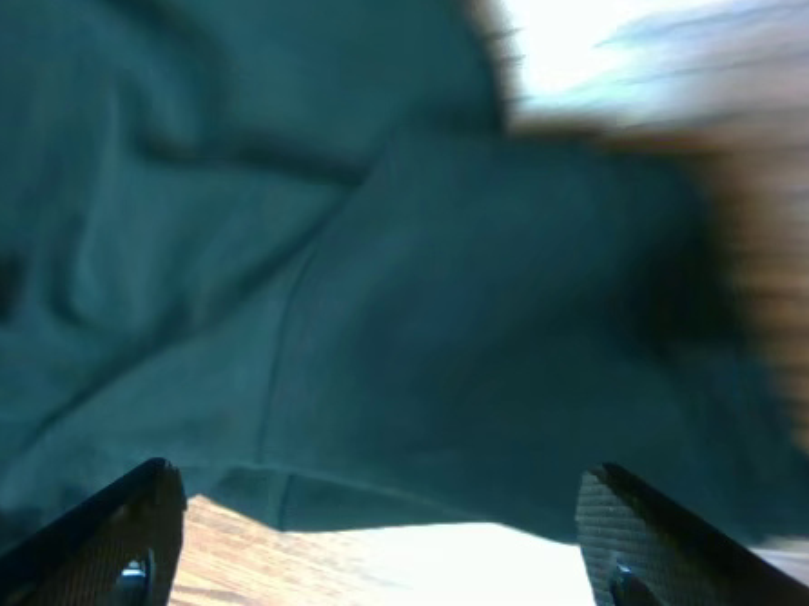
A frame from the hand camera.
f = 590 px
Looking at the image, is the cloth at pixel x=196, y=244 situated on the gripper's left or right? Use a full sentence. To reach the cloth, the hand has to go left.
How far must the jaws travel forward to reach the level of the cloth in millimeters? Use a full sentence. In the pointing direction, the distance still to close between the jaws and the cloth is 115 mm.
